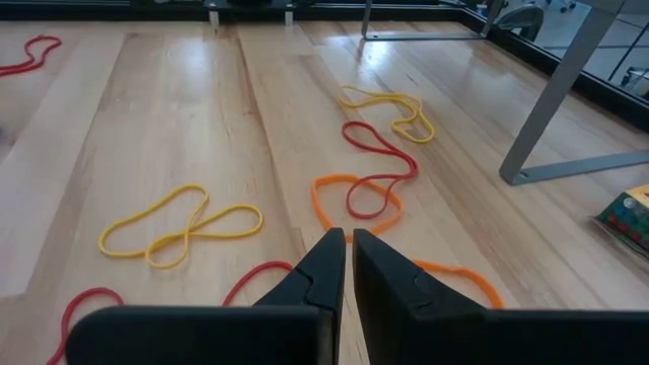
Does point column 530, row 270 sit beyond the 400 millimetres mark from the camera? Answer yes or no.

No.

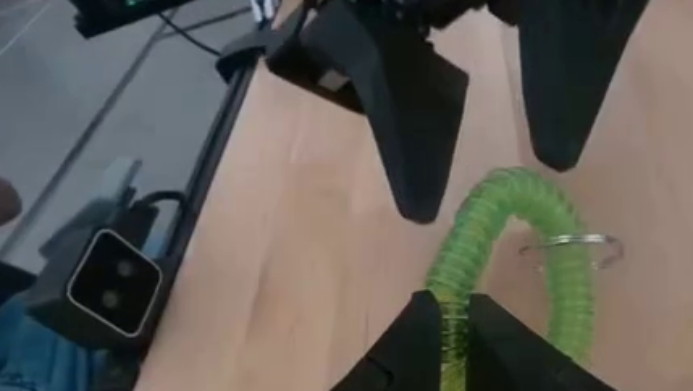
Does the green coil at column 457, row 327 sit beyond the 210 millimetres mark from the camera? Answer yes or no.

No.

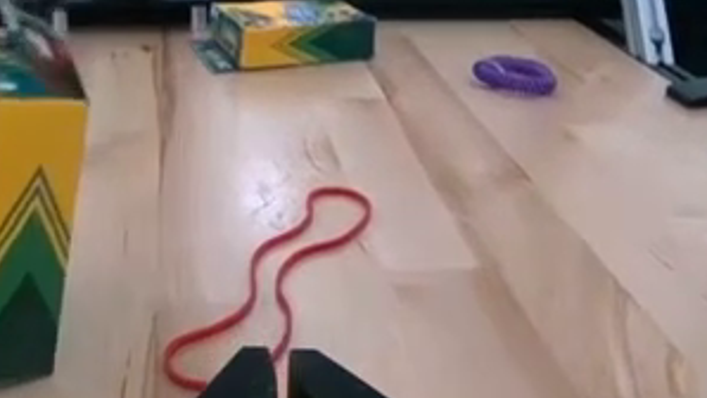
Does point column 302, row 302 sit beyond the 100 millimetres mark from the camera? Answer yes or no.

Yes.

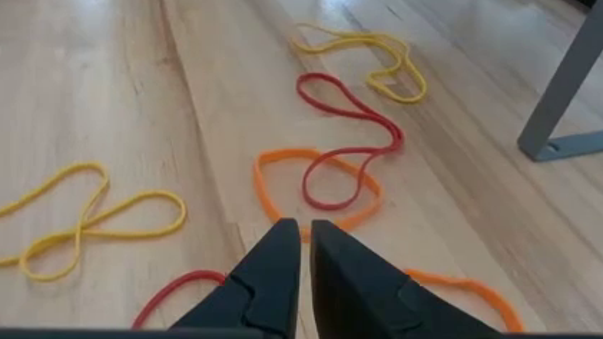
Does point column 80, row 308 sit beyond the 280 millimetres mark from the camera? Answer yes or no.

No.

